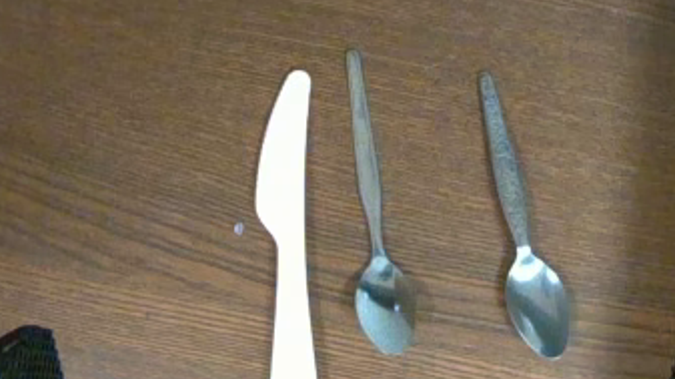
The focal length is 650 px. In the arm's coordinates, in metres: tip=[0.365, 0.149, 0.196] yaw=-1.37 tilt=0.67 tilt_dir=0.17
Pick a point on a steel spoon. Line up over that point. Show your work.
Steel spoon: pixel (537, 297)
Where the gripper would land: (359, 299)
Error right in the picture ~ 0.082 m
Error up in the picture ~ 0.001 m
Picture right, in the arm's axes = (cos(yaw), sin(yaw)) = (cos(-1.37), sin(-1.37)) = (0.199, -0.980)
Picture up, in the arm's axes = (-sin(yaw), cos(yaw)) = (0.980, 0.199)
Move = error right * picture right + error up * picture up = 0.082 * (0.199, -0.980) + 0.001 * (0.980, 0.199) = (0.017, -0.080) m
Target = tip + move = (0.365, 0.149) + (0.017, -0.080) = (0.382, 0.069) m
Distance to move = sqrt(0.017**2 + (-0.080)**2) = 0.082 m
Lined up to begin with (within 0.02 m)? 0.082 >= 0.02, so no
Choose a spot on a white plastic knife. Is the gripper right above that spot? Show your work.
White plastic knife: pixel (279, 185)
Where the gripper would land: (359, 299)
Error right in the picture ~ -0.037 m
Error up in the picture ~ 0.052 m
Picture right, in the arm's axes = (cos(yaw), sin(yaw)) = (cos(-1.37), sin(-1.37)) = (0.199, -0.980)
Picture up, in the arm's axes = (-sin(yaw), cos(yaw)) = (0.980, 0.199)
Move = error right * picture right + error up * picture up = -0.037 * (0.199, -0.980) + 0.052 * (0.980, 0.199) = (0.044, 0.047) m
Target = tip + move = (0.365, 0.149) + (0.044, 0.047) = (0.409, 0.196) m
Distance to move = sqrt(0.044**2 + 0.047**2) = 0.064 m
Lined up (within 0.02 m)? 0.064 >= 0.02, so no
